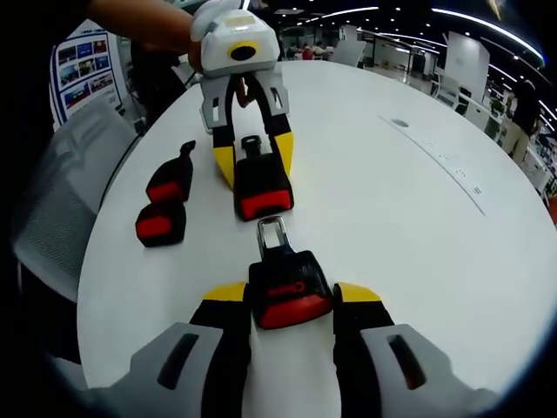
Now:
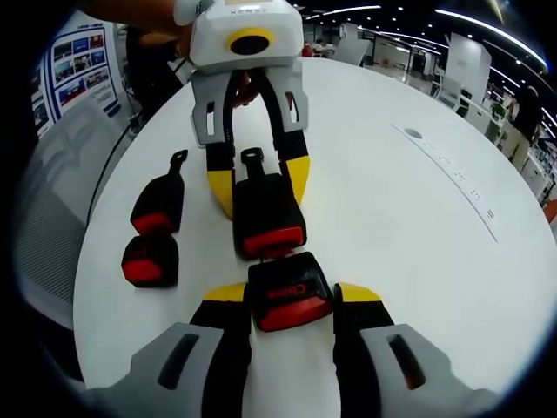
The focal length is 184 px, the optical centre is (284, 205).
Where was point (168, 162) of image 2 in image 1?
[178, 151]
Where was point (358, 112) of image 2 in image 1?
[349, 107]
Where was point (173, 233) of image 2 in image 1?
[182, 202]
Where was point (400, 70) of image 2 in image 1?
[401, 71]
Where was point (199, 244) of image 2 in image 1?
[205, 209]
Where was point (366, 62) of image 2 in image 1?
[367, 64]
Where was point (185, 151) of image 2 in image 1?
[193, 142]
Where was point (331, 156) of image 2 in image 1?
[320, 141]
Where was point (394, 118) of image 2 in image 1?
[384, 111]
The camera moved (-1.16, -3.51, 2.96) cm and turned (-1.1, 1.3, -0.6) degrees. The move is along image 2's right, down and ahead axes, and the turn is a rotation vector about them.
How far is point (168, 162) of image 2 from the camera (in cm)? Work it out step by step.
Match in image 1: (178, 151)
Lens distortion: too large to triangulate
Depth ~ 24.1 cm
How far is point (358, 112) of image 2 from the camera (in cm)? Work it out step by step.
Match in image 1: (349, 107)
Lens distortion: too large to triangulate
Depth ~ 33.0 cm
